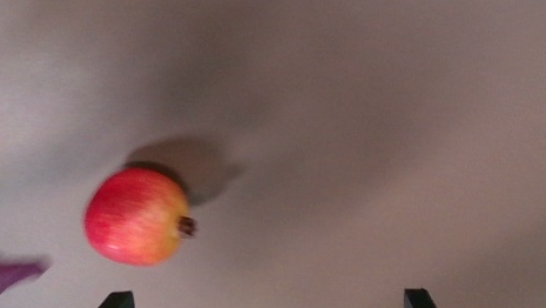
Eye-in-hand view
[request] how much further does the gripper need to advance to be level with the red fruit
Answer in centimetres.
[reply] 16.8
